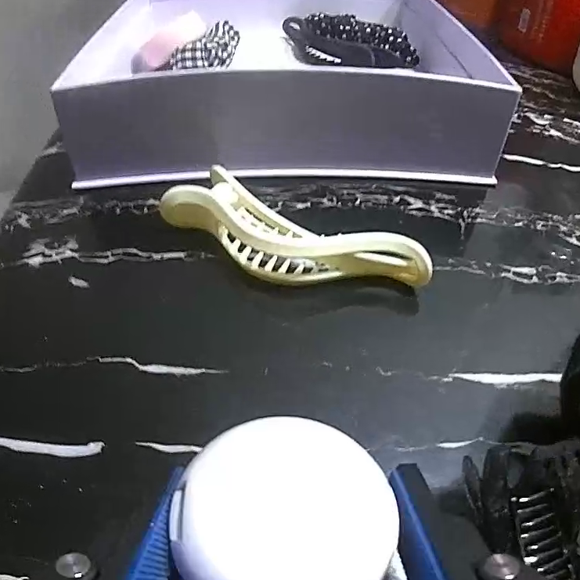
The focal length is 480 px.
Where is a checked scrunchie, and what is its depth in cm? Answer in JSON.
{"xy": [203, 48], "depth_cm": 25.2}
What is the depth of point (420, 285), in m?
0.183
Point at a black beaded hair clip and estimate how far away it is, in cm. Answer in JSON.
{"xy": [352, 42], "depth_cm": 28.7}
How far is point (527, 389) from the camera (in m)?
0.163
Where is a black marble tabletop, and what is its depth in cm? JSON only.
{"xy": [164, 328], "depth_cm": 17.6}
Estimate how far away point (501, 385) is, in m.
0.165
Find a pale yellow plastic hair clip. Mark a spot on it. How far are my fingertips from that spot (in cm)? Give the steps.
Where the fingertips would meet: pixel (288, 469), depth ≈ 13.1 cm
Pale yellow plastic hair clip: pixel (297, 246), depth ≈ 17.2 cm
Ahead = object depth - fingertip depth = 17.2 - 13.1 = 4.1 cm
Right of the fingertips ≈ 0.3 cm
Down from the fingertips ≈ -7.0 cm
Total distance = √(ahead² + right² + down²) = √(4.1² + 0.3² + (-7.0)²) = 8.1 cm
